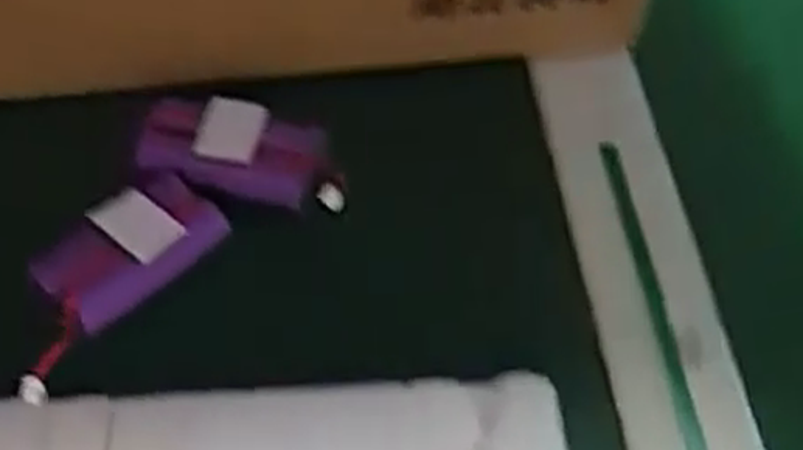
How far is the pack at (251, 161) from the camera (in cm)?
44.2
